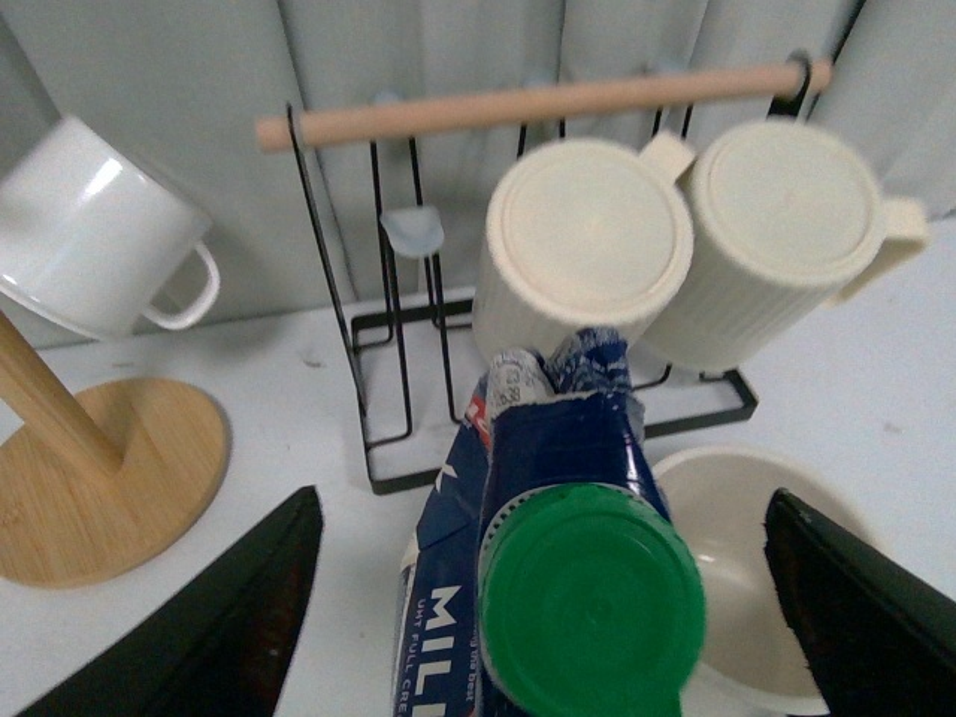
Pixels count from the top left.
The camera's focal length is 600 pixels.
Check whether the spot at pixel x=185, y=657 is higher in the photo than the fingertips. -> no
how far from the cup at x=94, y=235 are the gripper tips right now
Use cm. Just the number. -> 21.1
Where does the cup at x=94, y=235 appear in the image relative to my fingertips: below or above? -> above
